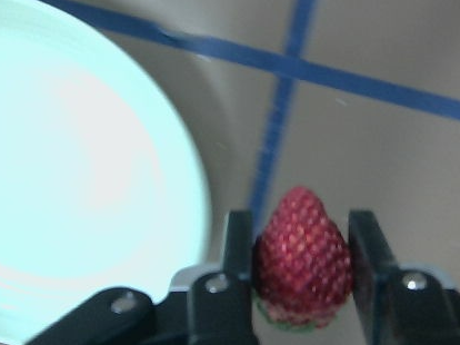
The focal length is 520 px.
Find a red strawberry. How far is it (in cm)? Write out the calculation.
Position in the image: (301, 252)
Opposite edges: (302, 187), (302, 328)
Size in the image = 328 - 187 = 141 px
Real size ≈ 3.8 cm
Distance = focal length * real size / size in the image = 520 * 3.8 / 141 = 14.0 cm
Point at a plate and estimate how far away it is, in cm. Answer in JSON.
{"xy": [53, 188], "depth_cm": 26.7}
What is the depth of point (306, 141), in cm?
25.5
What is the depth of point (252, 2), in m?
0.23
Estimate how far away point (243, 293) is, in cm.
11.3
